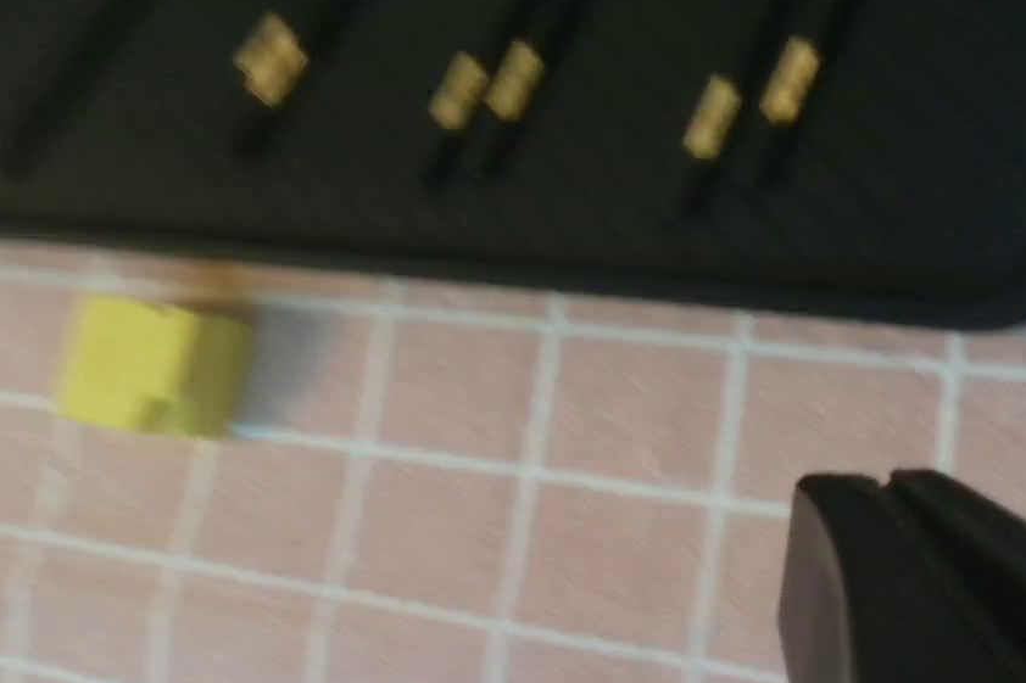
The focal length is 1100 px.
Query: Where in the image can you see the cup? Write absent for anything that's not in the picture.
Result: absent
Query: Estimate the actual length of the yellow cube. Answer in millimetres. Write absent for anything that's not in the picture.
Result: 54
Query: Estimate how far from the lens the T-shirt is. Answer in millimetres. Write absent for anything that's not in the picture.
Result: absent
